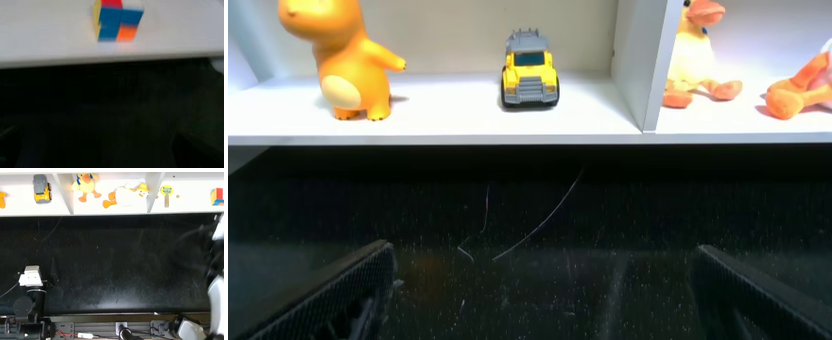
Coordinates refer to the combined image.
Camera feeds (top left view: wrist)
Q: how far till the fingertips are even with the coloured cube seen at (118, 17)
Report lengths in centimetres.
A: Approx. 14.1 centimetres.
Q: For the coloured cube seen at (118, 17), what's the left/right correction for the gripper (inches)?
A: Right by 0.9 inches.
